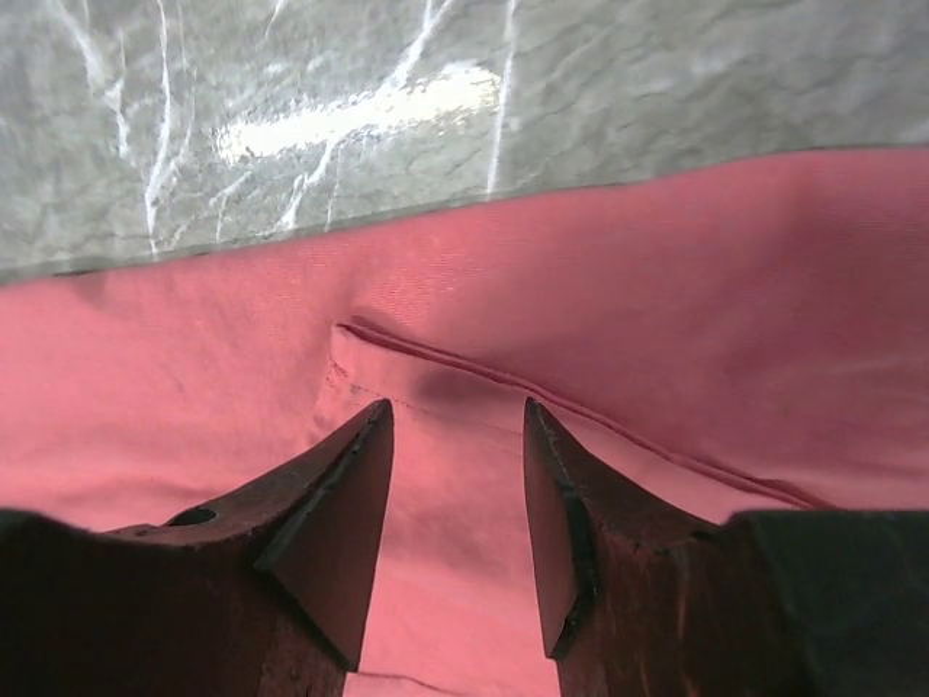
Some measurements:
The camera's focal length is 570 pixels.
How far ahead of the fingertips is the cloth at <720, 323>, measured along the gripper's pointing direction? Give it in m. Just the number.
0.012
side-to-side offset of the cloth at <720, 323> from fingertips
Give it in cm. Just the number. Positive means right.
+6.5
